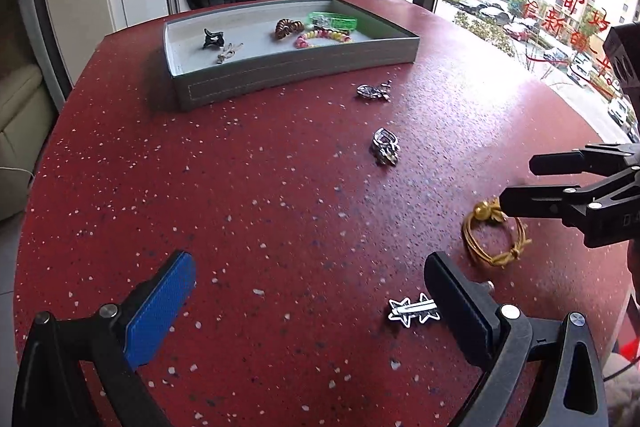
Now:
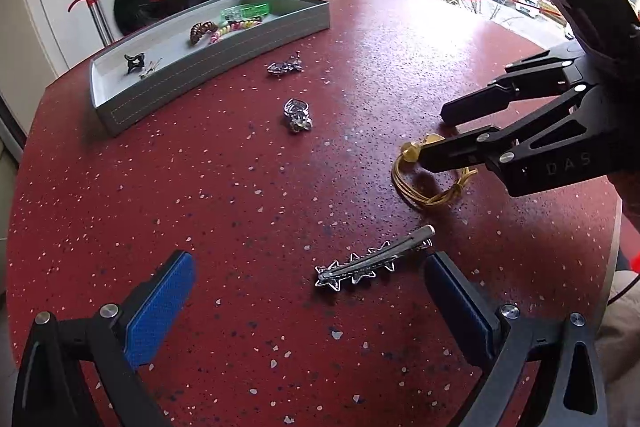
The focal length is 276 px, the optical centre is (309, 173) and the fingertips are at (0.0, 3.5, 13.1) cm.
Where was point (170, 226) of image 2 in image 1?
[243, 227]
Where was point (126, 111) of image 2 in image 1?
[204, 89]
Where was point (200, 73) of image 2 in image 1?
[288, 73]
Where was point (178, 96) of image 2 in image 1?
[260, 89]
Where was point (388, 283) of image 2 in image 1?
[445, 327]
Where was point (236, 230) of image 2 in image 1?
[315, 248]
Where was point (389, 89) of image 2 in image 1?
[466, 143]
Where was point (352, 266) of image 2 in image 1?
[421, 306]
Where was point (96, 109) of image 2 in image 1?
[172, 78]
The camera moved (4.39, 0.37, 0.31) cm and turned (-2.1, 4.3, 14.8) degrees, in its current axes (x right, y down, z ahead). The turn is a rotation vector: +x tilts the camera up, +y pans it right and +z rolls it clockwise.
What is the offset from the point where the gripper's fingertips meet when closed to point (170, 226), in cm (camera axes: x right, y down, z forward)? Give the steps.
Match in image 1: (243, 227)
Lens distortion: too large to triangulate
Depth ≈ 15.3 cm
Right of the camera ≈ -8.6 cm
Down from the camera ≈ 3.3 cm
From the fingertips = (right, down, depth) - fingertips = (-8.6, 3.3, 15.3) - (0.0, 3.5, 13.1) = (-8.6, -0.2, 2.2) cm
Between the fingers? no
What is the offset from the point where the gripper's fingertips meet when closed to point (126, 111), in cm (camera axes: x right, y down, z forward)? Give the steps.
Match in image 1: (204, 89)
Lens distortion: too large to triangulate
Depth ≈ 21.0 cm
Right of the camera ≈ -16.9 cm
Down from the camera ≈ -5.7 cm
From the fingertips = (right, down, depth) - fingertips = (-16.9, -5.7, 21.0) - (0.0, 3.5, 13.1) = (-16.9, -9.2, 7.9) cm
Between the fingers? no
